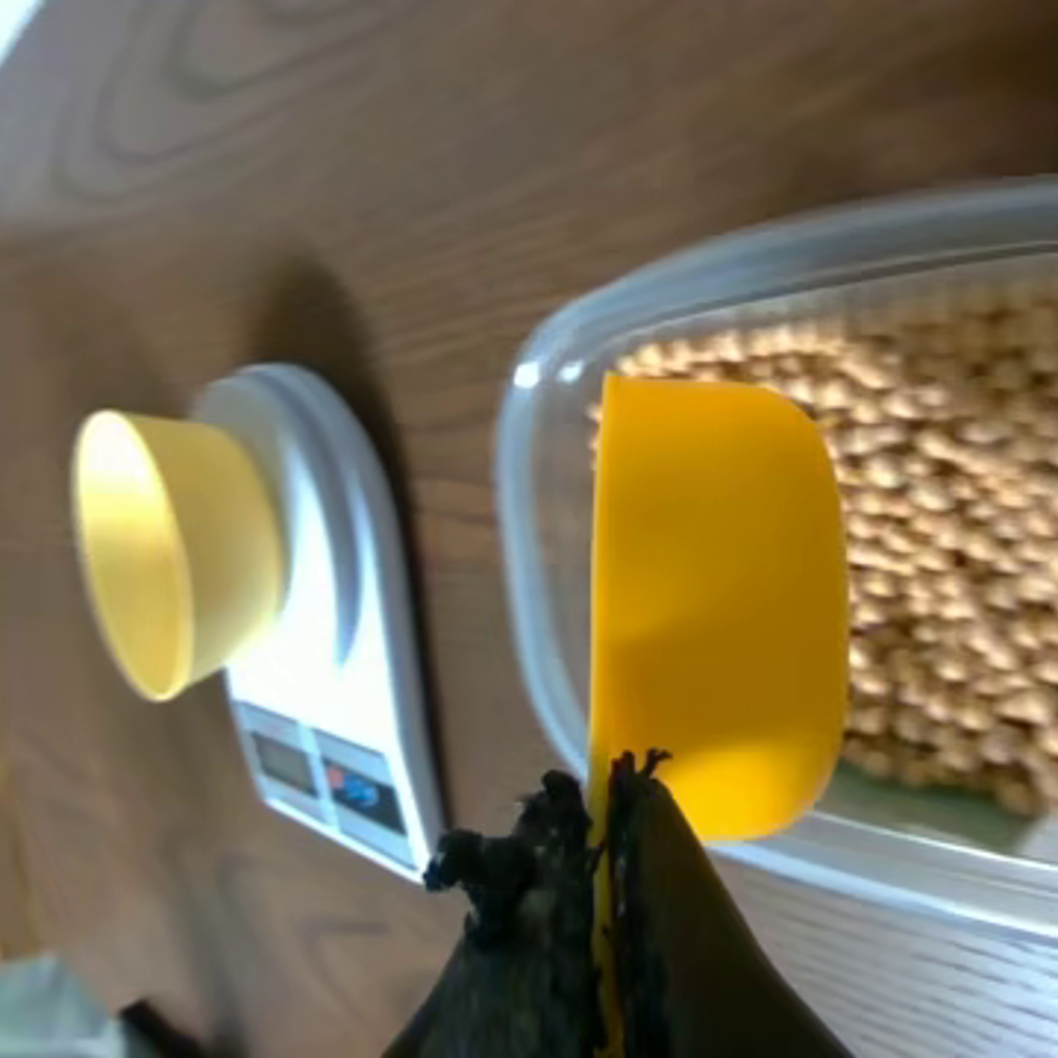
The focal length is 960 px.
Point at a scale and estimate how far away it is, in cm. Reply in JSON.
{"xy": [321, 674], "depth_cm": 39.2}
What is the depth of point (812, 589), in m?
0.120
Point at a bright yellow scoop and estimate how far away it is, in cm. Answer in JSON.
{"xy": [718, 545], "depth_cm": 11.7}
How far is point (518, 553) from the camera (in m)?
0.224
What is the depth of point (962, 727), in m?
0.176
